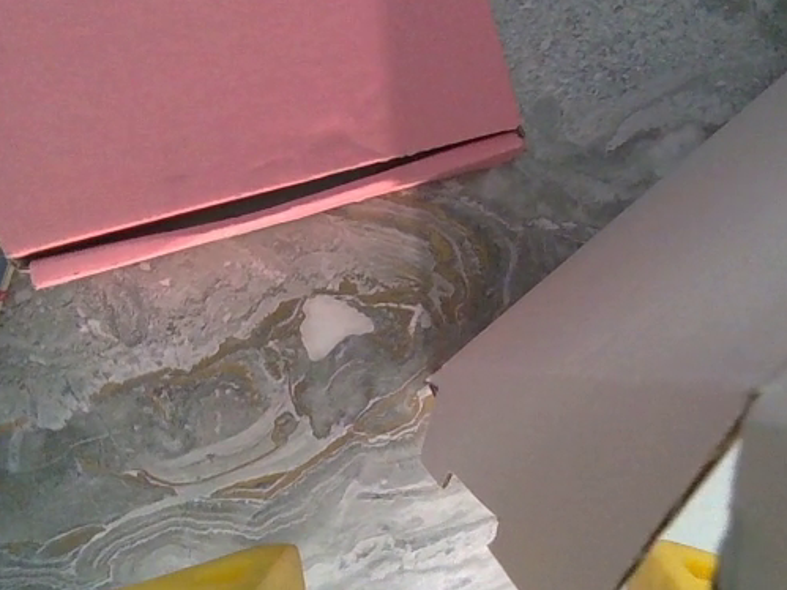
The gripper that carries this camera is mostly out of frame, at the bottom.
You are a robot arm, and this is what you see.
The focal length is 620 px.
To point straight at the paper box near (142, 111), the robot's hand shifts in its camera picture up.
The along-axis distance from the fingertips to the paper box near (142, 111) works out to 83 mm.
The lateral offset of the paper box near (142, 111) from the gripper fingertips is 75 mm left.
